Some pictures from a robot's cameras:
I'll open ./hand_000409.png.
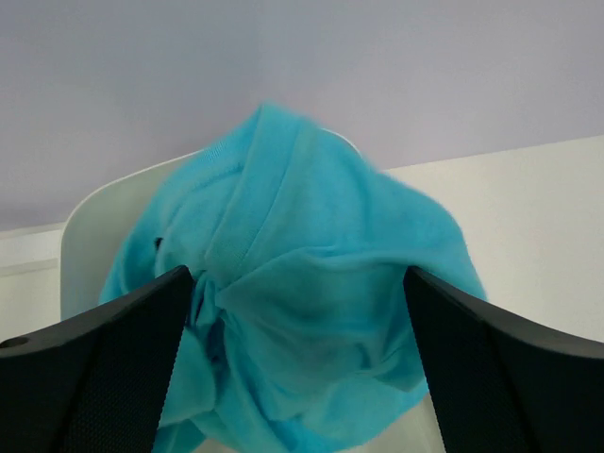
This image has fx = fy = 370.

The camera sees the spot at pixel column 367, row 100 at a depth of 29.0 cm.
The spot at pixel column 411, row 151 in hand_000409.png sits 35.9 cm from the camera.
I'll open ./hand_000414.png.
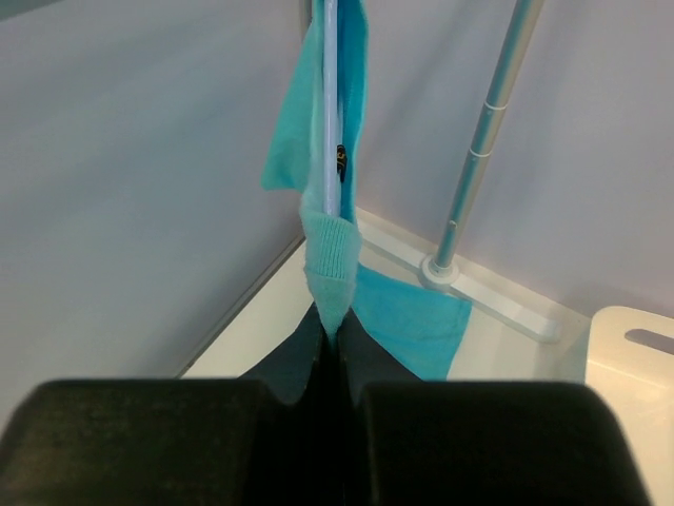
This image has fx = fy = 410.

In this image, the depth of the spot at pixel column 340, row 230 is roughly 11.4 cm.
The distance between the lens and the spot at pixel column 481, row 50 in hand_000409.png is 26.6 cm.
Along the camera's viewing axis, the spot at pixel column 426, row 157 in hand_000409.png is 37.1 cm out.
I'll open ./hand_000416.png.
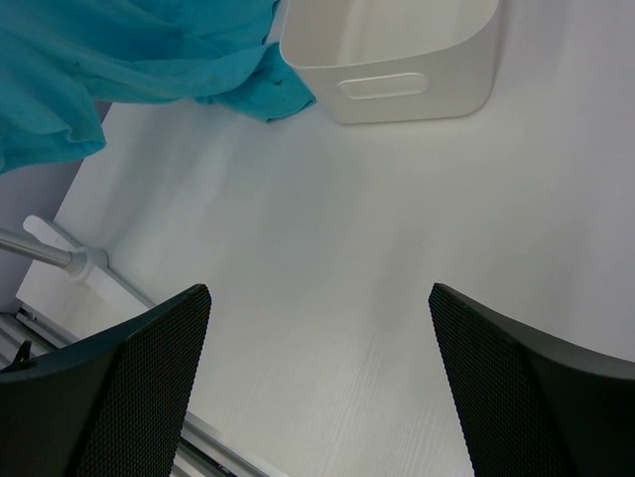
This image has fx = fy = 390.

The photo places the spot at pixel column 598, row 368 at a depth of 6.9 cm.
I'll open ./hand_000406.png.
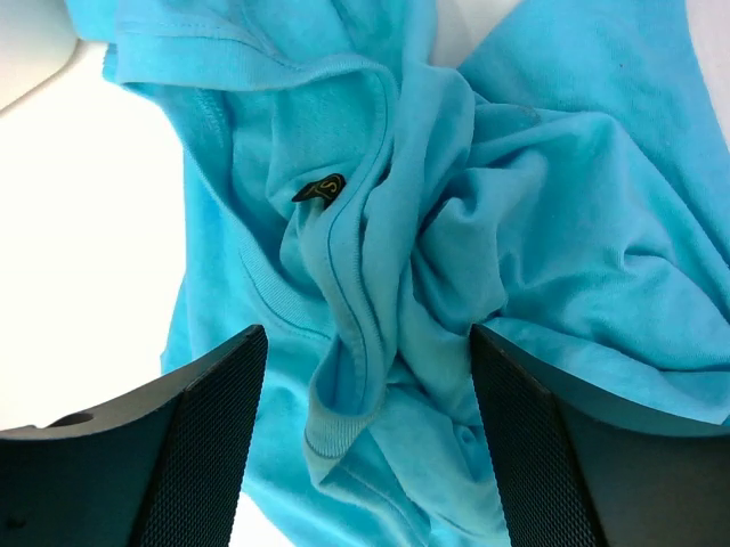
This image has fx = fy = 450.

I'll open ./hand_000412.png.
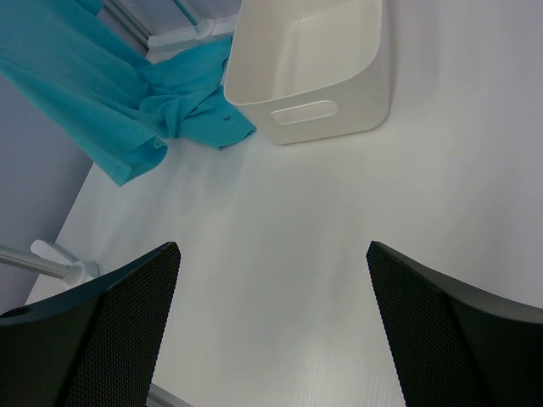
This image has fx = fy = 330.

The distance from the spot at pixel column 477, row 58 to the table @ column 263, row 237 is 35.6 cm.
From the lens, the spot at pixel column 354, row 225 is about 40.2 cm away.
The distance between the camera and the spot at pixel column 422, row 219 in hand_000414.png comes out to 65.4 cm.
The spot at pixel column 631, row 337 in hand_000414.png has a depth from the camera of 51.0 cm.
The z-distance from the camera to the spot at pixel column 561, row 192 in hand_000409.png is 35.7 cm.
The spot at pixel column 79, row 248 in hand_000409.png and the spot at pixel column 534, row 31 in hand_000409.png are 34.3 cm apart.
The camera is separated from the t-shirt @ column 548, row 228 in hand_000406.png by 16.0 cm.
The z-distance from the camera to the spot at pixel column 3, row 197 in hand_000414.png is 30.1 cm.
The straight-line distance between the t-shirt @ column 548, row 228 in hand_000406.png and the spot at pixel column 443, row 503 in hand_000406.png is 10.1 cm.
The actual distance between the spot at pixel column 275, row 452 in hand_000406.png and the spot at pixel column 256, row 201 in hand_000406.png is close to 10.8 cm.
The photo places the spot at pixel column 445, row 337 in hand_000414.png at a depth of 57.8 cm.
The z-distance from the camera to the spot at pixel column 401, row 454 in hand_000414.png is 3.0 cm.
